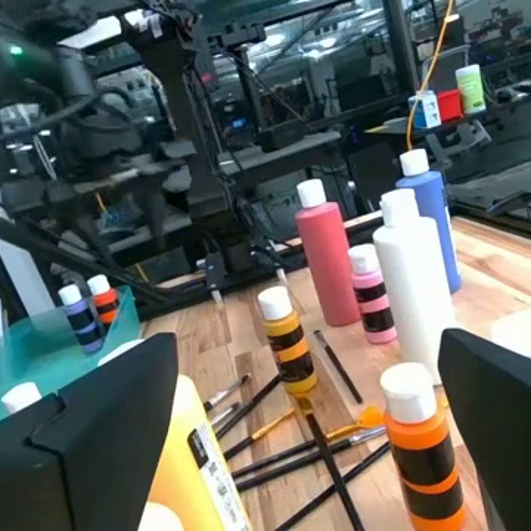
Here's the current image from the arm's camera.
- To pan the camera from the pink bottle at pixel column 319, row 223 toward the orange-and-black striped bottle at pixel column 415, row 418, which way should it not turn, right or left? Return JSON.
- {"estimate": "left"}
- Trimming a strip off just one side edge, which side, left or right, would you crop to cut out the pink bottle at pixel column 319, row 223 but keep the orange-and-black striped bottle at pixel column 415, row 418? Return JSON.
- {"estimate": "left"}
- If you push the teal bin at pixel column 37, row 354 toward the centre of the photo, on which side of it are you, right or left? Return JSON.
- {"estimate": "left"}
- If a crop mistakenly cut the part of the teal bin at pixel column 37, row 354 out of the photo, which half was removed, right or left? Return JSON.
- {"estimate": "left"}
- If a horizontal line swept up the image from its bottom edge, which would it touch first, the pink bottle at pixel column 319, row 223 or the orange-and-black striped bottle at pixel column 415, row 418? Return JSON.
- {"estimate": "the orange-and-black striped bottle"}
